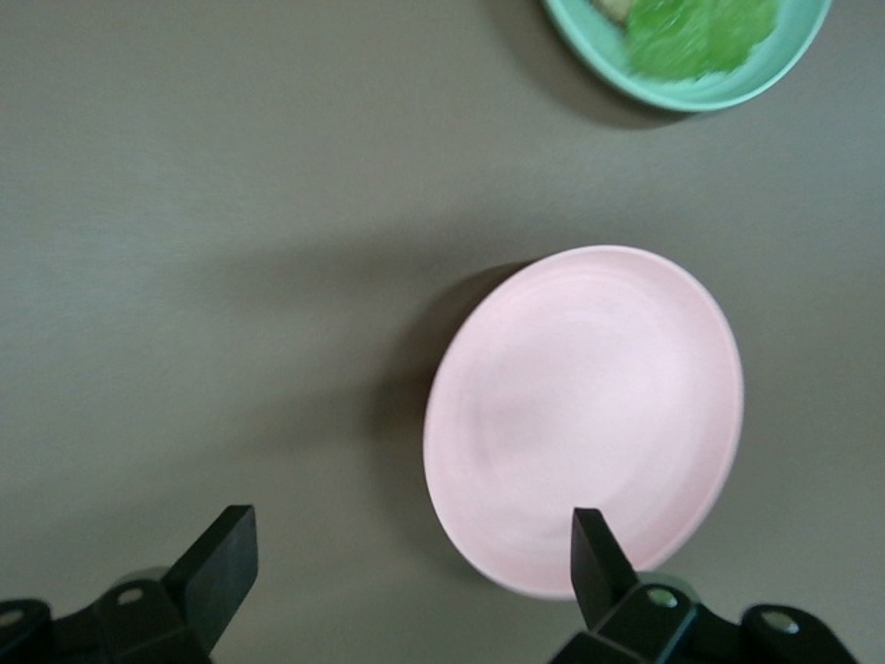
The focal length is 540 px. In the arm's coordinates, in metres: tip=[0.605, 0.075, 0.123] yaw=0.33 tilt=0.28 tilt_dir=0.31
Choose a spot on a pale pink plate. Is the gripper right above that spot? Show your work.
Pale pink plate: pixel (588, 390)
Going straight down, the gripper lands at: (358, 429)
Error right in the picture ≈ 0.138 m
Error up in the picture ≈ 0.013 m
Picture right, in the arm's axes = (cos(yaw), sin(yaw)) = (cos(0.33), sin(0.33)) = (0.946, 0.324)
Picture up, in the arm's axes = (-sin(yaw), cos(yaw)) = (-0.324, 0.946)
Move = error right × picture right + error up × picture up = 0.138 × (0.946, 0.324) + 0.013 × (-0.324, 0.946) = (0.126, 0.057) m
Goal = tip + move = (0.605, 0.075) + (0.126, 0.057) = (0.731, 0.132) m
Distance to move = √(0.126² + 0.057²) = 0.138 m
Lined up (within 0.02 m)? 0.138 ≥ 0.02, so no
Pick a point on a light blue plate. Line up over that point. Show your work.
Light blue plate: pixel (598, 40)
Going straight down, the gripper lands at: (358, 429)
Error right in the picture ≈ 0.137 m
Error up in the picture ≈ 0.212 m
Picture right, in the arm's axes = (cos(yaw), sin(yaw)) = (cos(0.33), sin(0.33)) = (0.946, 0.324)
Picture up, in the arm's axes = (-sin(yaw), cos(yaw)) = (-0.324, 0.946)
Move = error right × picture right + error up × picture up = 0.137 × (0.946, 0.324) + 0.212 × (-0.324, 0.946) = (0.061, 0.245) m
Goal = tip + move = (0.605, 0.075) + (0.061, 0.245) = (0.666, 0.320) m
Distance to move = √(0.061² + 0.245²) = 0.252 m
Lined up already (within 0.02 m)? 0.252 ≥ 0.02, so no
